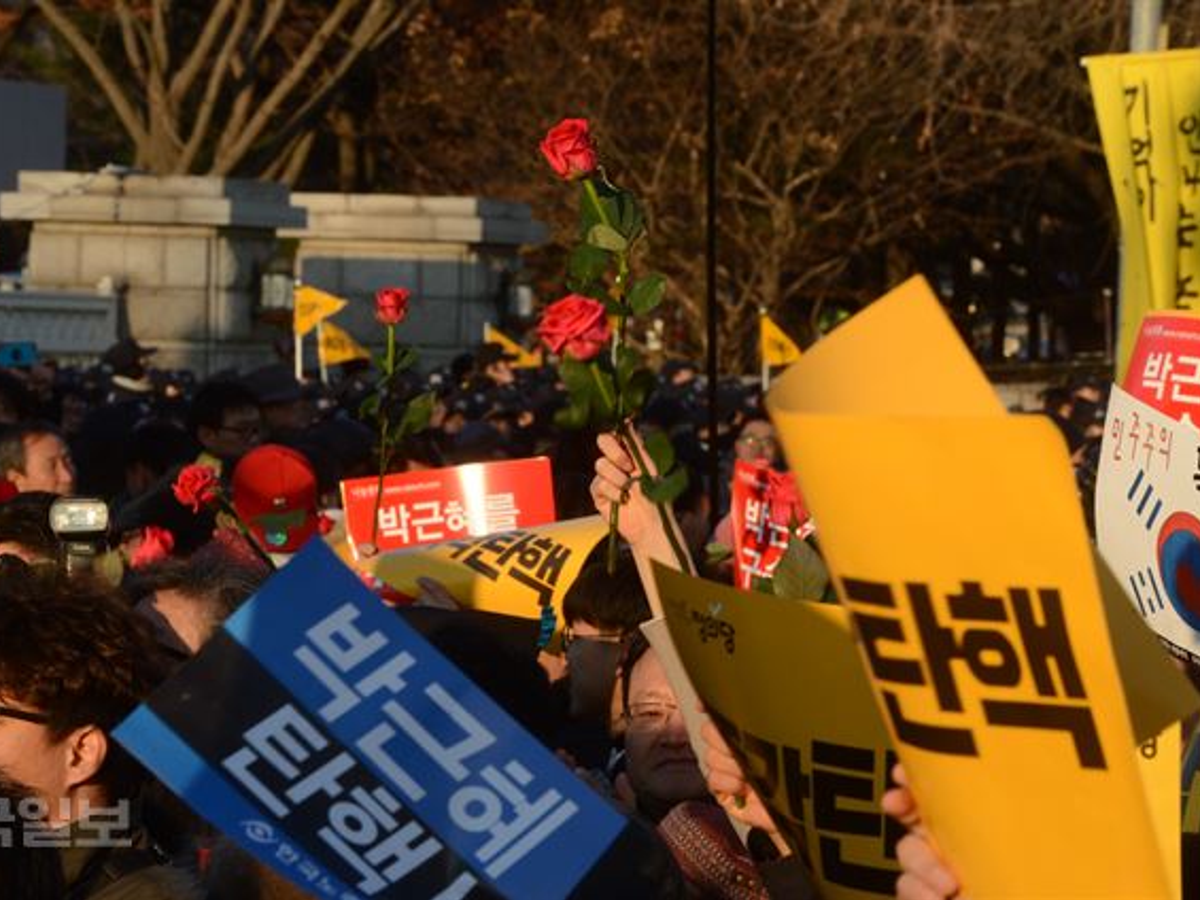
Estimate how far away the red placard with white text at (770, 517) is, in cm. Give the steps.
Edges: (741, 459), (750, 590)
Physical size ≈ 32.8 cm
Size in the image = √((750 − 741)² + (590 − 459)²) = 131 px
Focal length ≈ 3370 px
Distance from the camera = focal length × physical size / size in the image = 3370 × 32.8 / 131 = 843.8 cm
